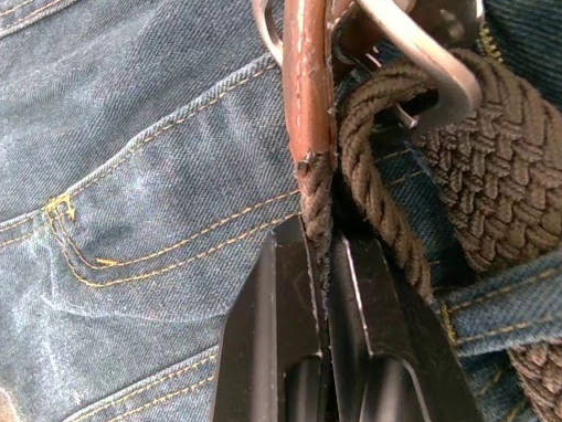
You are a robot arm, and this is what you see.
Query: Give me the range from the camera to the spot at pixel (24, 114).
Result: 0.163 metres
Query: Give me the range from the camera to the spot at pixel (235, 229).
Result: 0.121 metres
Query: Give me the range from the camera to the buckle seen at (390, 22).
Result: 0.061 metres
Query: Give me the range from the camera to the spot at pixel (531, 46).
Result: 0.081 metres
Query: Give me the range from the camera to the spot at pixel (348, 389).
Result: 0.068 metres
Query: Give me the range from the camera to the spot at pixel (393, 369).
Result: 0.060 metres
